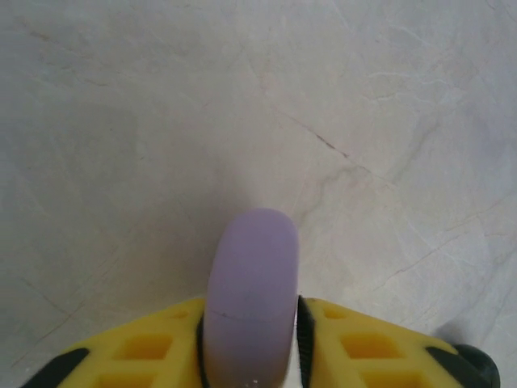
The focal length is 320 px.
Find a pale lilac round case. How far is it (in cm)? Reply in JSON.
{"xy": [250, 309], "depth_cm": 6.2}
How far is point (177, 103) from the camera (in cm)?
9.2
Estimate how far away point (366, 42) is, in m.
0.122
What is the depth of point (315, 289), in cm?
12.6
